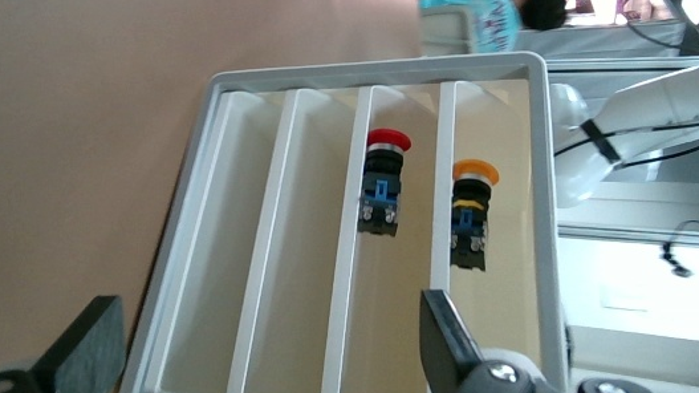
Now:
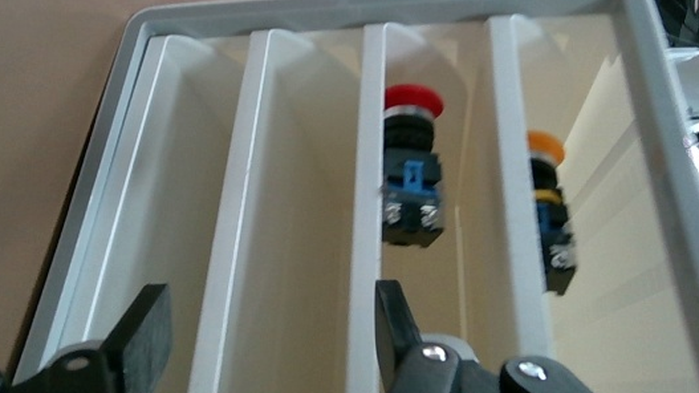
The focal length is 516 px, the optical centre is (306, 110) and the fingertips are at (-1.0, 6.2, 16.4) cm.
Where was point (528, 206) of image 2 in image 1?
[448, 212]
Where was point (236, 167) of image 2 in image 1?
[273, 181]
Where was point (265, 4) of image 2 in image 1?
[296, 71]
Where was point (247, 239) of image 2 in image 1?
[280, 226]
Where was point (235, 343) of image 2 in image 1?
[272, 293]
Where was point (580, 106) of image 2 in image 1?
[520, 140]
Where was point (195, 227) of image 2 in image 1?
[254, 217]
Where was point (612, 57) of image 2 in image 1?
[527, 109]
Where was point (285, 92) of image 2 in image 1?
[313, 128]
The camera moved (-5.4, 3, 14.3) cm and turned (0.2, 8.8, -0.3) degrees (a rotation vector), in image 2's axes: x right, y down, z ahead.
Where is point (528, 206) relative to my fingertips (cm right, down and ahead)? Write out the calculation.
In image 1: (448, 212)
Lens distortion: small
Corrected for the turn = (448, 212) rotated by (-0.2, -8.8, 0.3) degrees = (365, 211)
Shift in x = 365 - 528 = -163 px
Pixels from centre = 365 - 306 = 59 px
Depth = (focal length · move right - pixels from centre · move ahead) / shift = (516 · (-5.4) - 59 · 14.3) / (-163) = (-2786.4 - 843.7) / (-163) = -3630.1 / (-163) = 22.3 cm
Right of the camera = (x - centre x) · depth / focal length = (528 - 306) · 22.3 / 516 = 9.6 cm
Down from the camera = (y - centre y) · depth / focal length = (206 - 110) · 22.3 / 516 = 4.1 cm
Offset = (right, down, depth) - fingertips = (9.6, 4.1, 22.3) - (-1.0, 6.2, 16.4) = (10.6, -2.1, 5.9) cm
Between the fingers? no
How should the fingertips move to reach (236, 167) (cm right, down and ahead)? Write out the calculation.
In image 1: (273, 181)
Lens distortion: small
Corrected for the turn = (273, 181) rotated by (-0.2, -8.8, 0.3) degrees = (192, 184)
Shift in x = 192 - 236 = -44 px
Pixels from centre = 192 - 306 = -114 px
Depth = (focal length · move right - pixels from centre · move ahead) / shift = (516 · (-5.4) - (-114) · 14.3) / (-44) = (-2786.4 - (-1630.2)) / (-44) = -1156.2 / (-44) = 26.3 cm
Right of the camera = (x - centre x) · depth / focal length = (236 - 306) · 26.3 / 516 = -3.6 cm
Down from the camera = (y - centre y) · depth / focal length = (167 - 110) · 26.3 / 516 = 2.9 cm
Offset = (right, down, depth) - fingertips = (-3.6, 2.9, 26.3) - (-1.0, 6.2, 16.4) = (-2.6, -3.3, 9.9) cm
Between the fingers? no
